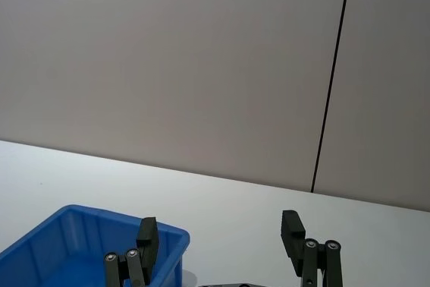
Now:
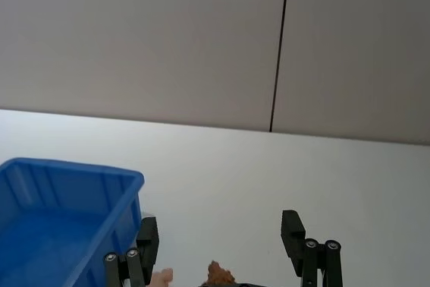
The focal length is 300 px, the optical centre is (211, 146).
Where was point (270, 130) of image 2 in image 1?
[312, 190]
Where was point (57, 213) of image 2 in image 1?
[101, 262]
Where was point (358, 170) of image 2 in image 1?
[409, 243]
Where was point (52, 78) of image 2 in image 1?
[105, 125]
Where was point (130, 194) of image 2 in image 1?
[175, 255]
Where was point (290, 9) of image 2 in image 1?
[338, 76]
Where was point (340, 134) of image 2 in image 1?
[387, 200]
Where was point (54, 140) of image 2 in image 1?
[102, 184]
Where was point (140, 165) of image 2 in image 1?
[182, 217]
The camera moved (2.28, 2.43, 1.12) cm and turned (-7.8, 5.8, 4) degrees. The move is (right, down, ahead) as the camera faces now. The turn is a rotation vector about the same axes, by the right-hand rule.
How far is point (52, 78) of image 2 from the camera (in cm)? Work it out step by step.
In image 1: (105, 125)
Lens distortion: small
With the camera's turn undone = (105, 125) rotated by (7.8, -5.8, -4) degrees = (64, 91)
Parallax in y = 91 − 78 = 13 px
Pixels from centre = 91 − 146 = -55 px
Depth = (focal length × move down − pixels from centre × move ahead) ÷ parallax = (300 × 2.43 − (-55) × 1.12) ÷ 13 = (729 − (-61.6)) ÷ 13 = 790.6 ÷ 13 = 60.8 cm
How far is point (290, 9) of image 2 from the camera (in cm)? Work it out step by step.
In image 1: (338, 76)
Lens distortion: small
With the camera's turn undone = (338, 76) rotated by (7.8, -5.8, -4) degrees = (302, 27)
Parallax in y = 27 − 9 = 18 px
Pixels from centre = 27 − 146 = -119 px
Depth = (focal length × move down − pixels from centre × move ahead) ÷ parallax = (300 × 2.43 − (-119) × 1.12) ÷ 18 = (729 − (-133.28)) ÷ 18 = 862.28 ÷ 18 = 47.9 cm
